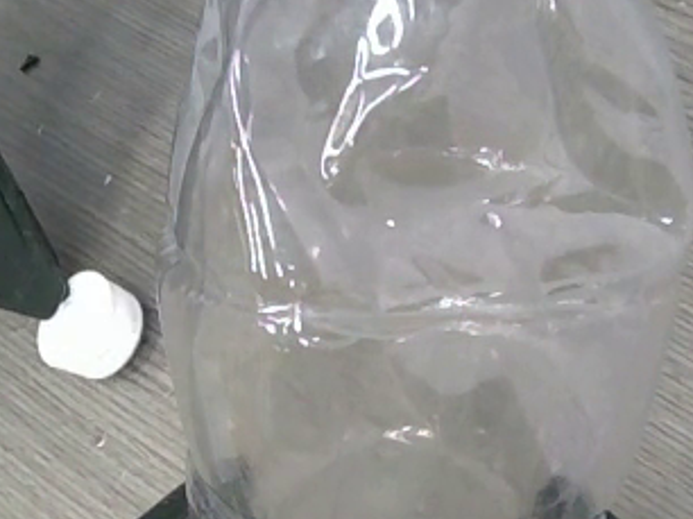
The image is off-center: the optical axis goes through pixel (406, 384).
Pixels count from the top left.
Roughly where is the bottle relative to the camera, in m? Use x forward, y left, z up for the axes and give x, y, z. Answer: [0.146, -0.005, 0.033]
